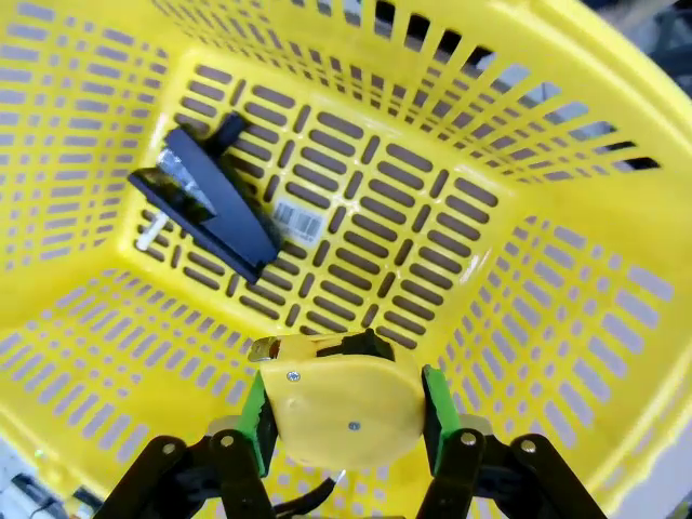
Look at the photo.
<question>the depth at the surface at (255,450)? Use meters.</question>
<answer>0.100 m</answer>
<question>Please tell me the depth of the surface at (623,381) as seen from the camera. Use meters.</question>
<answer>0.123 m</answer>
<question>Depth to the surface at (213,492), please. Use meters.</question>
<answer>0.096 m</answer>
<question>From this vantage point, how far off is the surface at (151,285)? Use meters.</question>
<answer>0.296 m</answer>
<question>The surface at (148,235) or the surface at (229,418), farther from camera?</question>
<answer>the surface at (148,235)</answer>
